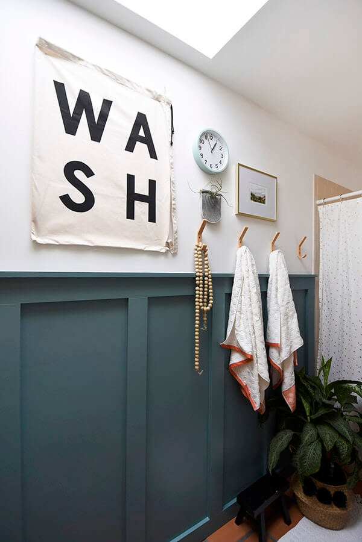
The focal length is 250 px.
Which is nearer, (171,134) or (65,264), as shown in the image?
(65,264)

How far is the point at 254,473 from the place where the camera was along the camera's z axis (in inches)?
55.5

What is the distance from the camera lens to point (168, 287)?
3.58ft

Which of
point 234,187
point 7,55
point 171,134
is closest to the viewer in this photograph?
point 7,55

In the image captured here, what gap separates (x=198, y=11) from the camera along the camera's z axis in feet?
3.55

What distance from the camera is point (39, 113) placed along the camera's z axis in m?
0.83

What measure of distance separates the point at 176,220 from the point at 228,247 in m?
0.34

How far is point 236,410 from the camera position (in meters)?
1.32

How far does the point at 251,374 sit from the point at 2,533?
1.04 metres

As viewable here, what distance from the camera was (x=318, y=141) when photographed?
1831mm

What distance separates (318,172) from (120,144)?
4.97 ft

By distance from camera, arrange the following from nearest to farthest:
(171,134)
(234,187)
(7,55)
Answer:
(7,55) → (171,134) → (234,187)

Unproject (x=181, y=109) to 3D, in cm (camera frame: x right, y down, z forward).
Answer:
(0, -74, 116)

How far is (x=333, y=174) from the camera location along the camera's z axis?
1.96 meters

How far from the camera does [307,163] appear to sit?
175 centimetres

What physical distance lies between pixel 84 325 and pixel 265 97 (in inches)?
58.7

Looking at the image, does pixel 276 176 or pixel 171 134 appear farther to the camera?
pixel 276 176

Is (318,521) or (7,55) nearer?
(7,55)

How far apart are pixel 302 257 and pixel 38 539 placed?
182 cm

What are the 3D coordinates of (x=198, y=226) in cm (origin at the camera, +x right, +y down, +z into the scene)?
(8, -21, 121)

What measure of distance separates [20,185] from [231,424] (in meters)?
1.40

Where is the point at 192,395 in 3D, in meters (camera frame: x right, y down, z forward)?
(0.05, 0.58, 1.18)

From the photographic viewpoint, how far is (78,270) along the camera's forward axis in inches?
36.0
